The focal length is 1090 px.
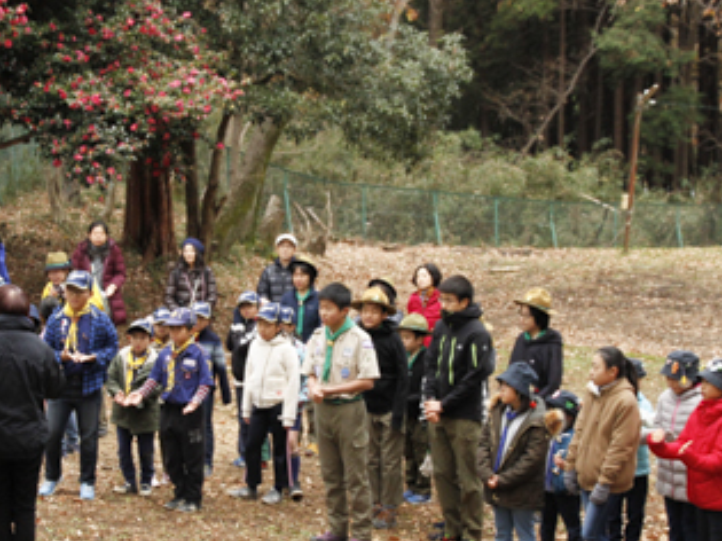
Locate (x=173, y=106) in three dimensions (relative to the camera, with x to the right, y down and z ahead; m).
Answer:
(-2.49, -2.17, 14.47)

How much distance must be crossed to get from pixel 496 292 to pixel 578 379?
949 centimetres

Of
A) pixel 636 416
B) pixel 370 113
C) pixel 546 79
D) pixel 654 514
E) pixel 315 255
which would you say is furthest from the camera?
pixel 546 79

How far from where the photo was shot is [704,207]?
37.4m

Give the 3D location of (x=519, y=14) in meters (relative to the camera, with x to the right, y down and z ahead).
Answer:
(5.94, -9.61, 41.91)

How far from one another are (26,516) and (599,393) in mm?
3804

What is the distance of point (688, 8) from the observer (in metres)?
42.5

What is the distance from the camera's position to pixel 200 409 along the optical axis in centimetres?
894

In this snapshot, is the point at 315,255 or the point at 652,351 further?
the point at 315,255

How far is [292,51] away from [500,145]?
3203 cm

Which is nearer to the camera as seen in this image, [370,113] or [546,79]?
[370,113]

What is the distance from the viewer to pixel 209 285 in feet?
37.1

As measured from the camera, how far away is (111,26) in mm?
15085

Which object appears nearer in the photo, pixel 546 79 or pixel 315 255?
pixel 315 255

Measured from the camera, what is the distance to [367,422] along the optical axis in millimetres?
8284

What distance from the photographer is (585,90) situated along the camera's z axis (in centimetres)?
4831

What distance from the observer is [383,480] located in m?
9.18

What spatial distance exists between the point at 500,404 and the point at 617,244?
29.4 metres

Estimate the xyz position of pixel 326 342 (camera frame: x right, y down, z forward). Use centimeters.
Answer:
(-26, 55, 825)

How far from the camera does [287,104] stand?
1669 centimetres

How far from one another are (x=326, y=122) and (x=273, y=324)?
34.6 feet

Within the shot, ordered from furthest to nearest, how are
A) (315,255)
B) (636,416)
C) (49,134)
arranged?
1. (315,255)
2. (49,134)
3. (636,416)

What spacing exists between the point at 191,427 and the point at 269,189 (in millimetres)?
22257
